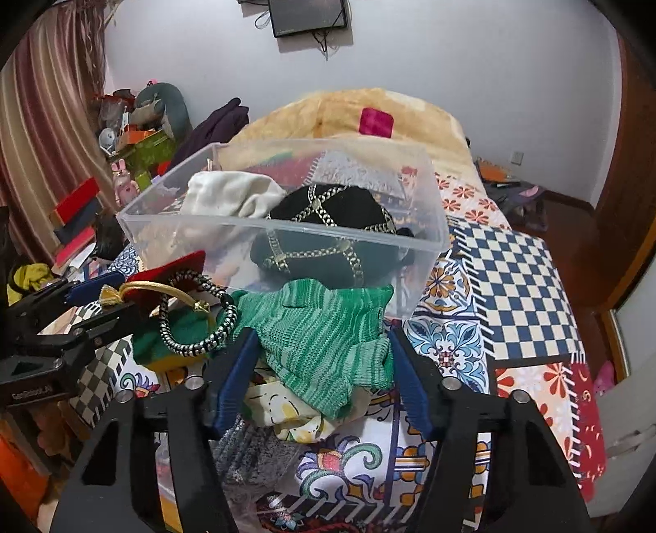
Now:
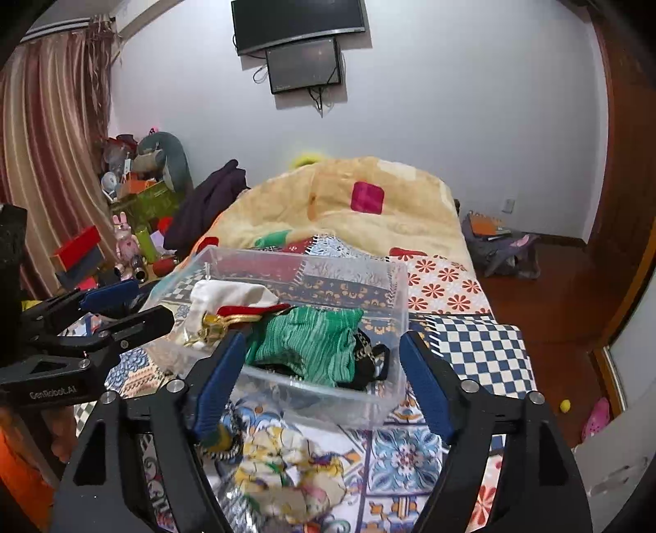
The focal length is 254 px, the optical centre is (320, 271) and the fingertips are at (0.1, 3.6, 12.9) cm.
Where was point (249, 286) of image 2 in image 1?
[253, 175]
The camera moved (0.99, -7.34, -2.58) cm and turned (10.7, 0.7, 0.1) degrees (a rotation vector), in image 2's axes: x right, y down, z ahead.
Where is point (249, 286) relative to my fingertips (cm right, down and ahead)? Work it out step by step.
Same point in image 1: (253, 175)
Lens distortion: too large to triangulate
Depth ≈ 29.7 cm
Right of the camera ≈ -8.6 cm
Down from the camera ≈ 1.8 cm
From the fingertips = (right, down, depth) - fingertips = (-8.6, 1.8, 29.7) - (0.1, 3.6, 12.9) = (-8.7, -1.8, 16.8) cm
Between the fingers? no
